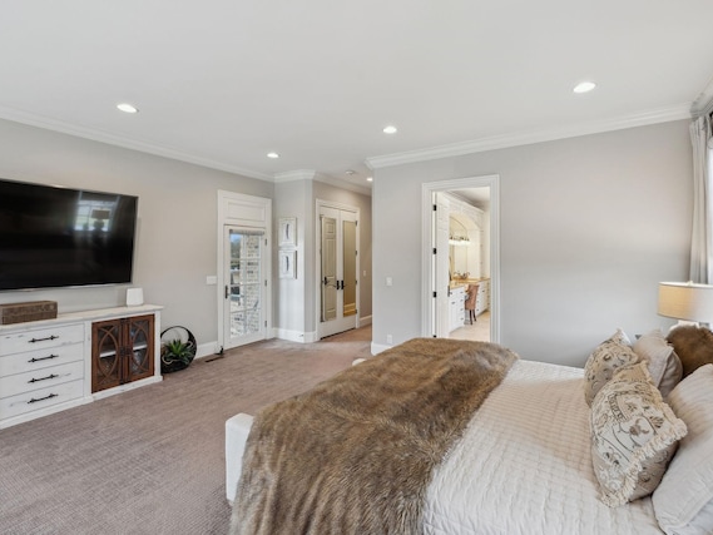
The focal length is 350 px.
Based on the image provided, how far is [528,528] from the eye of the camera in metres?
1.06

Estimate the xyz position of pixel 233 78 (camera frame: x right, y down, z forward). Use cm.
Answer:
(-94, -145, 268)

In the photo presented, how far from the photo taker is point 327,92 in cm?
287

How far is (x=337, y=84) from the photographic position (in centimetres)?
275

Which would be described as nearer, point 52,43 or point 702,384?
point 702,384

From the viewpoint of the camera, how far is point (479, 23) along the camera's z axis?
2.03 meters

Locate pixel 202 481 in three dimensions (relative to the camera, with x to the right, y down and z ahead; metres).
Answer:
(-0.98, 1.36, 2.23)

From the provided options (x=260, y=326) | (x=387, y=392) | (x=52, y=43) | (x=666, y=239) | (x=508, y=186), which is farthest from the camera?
(x=260, y=326)

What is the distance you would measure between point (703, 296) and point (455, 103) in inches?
92.2

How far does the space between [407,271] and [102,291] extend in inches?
142

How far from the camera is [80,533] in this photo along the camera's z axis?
1837 millimetres

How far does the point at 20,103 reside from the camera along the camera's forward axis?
314 centimetres

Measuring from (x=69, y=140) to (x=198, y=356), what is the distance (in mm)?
2950

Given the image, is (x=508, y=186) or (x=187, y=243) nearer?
(x=508, y=186)

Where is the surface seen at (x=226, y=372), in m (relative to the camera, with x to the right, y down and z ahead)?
(-1.59, 1.29, 4.28)

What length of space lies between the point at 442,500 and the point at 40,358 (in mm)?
3696

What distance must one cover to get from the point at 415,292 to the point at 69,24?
3.93 m

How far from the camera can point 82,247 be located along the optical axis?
3707mm

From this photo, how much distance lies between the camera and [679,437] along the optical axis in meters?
1.05

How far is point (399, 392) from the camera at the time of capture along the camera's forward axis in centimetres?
187

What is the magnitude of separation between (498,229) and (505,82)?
1724 millimetres

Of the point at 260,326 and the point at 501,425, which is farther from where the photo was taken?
the point at 260,326

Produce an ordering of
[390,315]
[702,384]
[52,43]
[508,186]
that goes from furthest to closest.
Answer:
[390,315] → [508,186] → [52,43] → [702,384]
